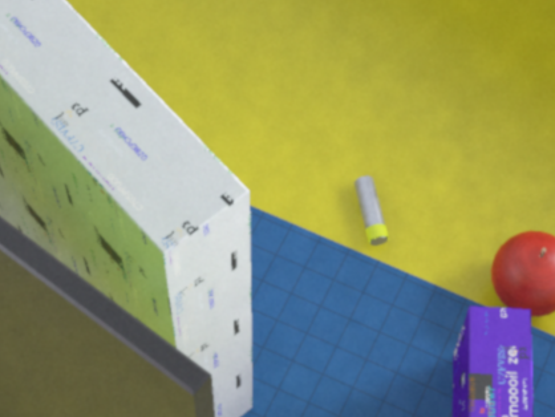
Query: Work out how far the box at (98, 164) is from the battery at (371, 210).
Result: 34.9 centimeters
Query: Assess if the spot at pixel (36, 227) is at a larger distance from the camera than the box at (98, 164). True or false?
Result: true
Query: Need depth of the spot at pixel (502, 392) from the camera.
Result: 83.5 centimeters
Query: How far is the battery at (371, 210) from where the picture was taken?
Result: 97.7 centimeters
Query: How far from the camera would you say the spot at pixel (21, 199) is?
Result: 83.5 centimeters
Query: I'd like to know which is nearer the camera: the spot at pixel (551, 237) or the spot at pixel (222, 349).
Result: the spot at pixel (222, 349)
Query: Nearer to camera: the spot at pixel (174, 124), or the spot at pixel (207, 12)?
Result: the spot at pixel (174, 124)
